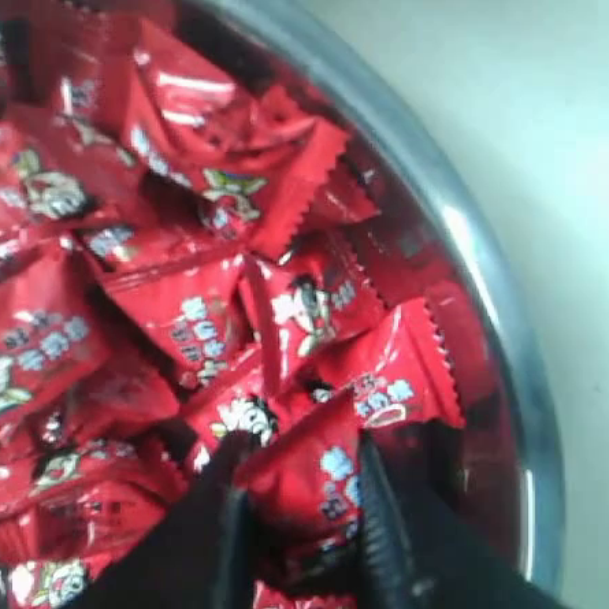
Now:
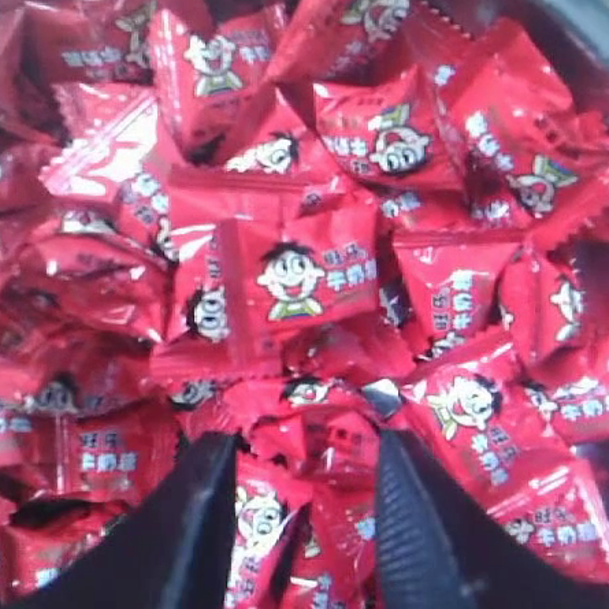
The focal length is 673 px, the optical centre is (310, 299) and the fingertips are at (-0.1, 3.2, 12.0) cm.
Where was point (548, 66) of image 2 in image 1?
[192, 54]
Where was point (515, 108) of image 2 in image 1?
[168, 116]
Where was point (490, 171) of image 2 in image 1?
[182, 185]
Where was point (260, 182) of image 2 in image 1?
out of view
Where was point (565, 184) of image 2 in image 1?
[255, 188]
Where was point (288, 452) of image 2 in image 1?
[27, 547]
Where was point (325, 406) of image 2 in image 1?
[71, 483]
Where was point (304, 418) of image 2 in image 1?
[39, 507]
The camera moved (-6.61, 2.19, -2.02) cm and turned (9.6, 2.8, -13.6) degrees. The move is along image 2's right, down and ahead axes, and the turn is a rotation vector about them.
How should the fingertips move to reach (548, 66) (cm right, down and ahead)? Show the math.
Match in image 1: (192, 54)
Lens distortion: small
Without the rotation = (192, 54) rotated by (-9.6, -2.8, 13.6) degrees = (210, 150)
Parallax in x = 210 - 548 = -338 px
Pixels from centre = 210 - 310 = -100 px
Depth = (focal length · move right - pixels from centre · move ahead) / parallax = (673 · (-6.61) - (-100) · (-2.02)) / (-338) = (-4448.53 - 202) / (-338) = -4650.53 / (-338) = 13.8 cm
Right of the camera = (x - centre x) · depth / focal length = (548 - 310) · 13.8 / 673 = 4.9 cm
Down from the camera = (y - centre y) · depth / focal length = (66 - 299) · 13.8 / 673 = -4.8 cm
From the fingertips = (right, down, depth) - fingertips = (4.9, -4.8, 13.8) - (-0.1, 3.2, 12.0) = (5.0, -8.0, 1.8) cm
Would closing now pinch that exact spot? no
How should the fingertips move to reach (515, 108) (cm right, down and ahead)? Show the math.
Match in image 1: (168, 116)
Lens distortion: small
Without the rotation = (168, 116) rotated by (-9.6, -2.8, 13.6) degrees = (172, 200)
Parallax in x = 172 - 515 = -343 px
Pixels from centre = 172 - 310 = -138 px
Depth = (focal length · move right - pixels from centre · move ahead) / parallax = (673 · (-6.61) - (-138) · (-2.02)) / (-343) = (-4448.53 - 278.76) / (-343) = -4727.29 / (-343) = 13.8 cm
Right of the camera = (x - centre x) · depth / focal length = (515 - 310) · 13.8 / 673 = 4.2 cm
Down from the camera = (y - centre y) · depth / focal length = (108 - 299) · 13.8 / 673 = -3.9 cm
From the fingertips = (right, down, depth) - fingertips = (4.2, -3.9, 13.8) - (-0.1, 3.2, 12.0) = (4.3, -7.1, 1.8) cm
Would closing now pinch that exact spot? no
